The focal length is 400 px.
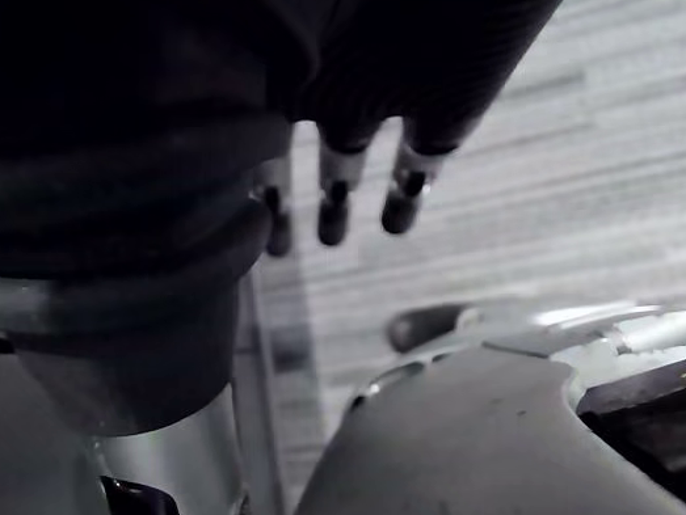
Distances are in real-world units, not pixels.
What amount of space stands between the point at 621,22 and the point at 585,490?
70.8 cm

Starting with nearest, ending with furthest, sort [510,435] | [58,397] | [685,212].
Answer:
[58,397]
[510,435]
[685,212]

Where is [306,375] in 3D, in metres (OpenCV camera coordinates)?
(-0.054, 0.173, 0.565)

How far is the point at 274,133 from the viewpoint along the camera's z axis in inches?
2.56

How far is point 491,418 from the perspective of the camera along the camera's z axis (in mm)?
108

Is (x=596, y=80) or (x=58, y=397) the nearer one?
(x=58, y=397)

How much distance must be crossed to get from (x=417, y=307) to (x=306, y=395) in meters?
0.204

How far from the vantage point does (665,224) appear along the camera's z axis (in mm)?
545

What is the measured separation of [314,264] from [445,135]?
473 mm

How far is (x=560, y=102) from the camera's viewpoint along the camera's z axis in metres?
0.585

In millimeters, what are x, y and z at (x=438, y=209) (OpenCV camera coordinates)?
(133, -67, 578)

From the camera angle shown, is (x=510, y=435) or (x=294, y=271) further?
(x=294, y=271)

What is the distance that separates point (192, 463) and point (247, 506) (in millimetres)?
33

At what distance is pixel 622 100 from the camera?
0.577 meters

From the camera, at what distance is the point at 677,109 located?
0.568 m

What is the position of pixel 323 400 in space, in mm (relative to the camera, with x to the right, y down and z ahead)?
(-28, 206, 558)

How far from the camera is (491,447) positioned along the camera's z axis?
0.319ft

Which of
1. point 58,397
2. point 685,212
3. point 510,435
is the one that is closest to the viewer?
point 58,397

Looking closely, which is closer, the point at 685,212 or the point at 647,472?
the point at 647,472

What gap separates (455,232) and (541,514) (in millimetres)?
512

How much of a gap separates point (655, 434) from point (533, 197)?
491mm

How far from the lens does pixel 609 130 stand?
0.572 meters

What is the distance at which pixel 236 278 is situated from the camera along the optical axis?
65mm
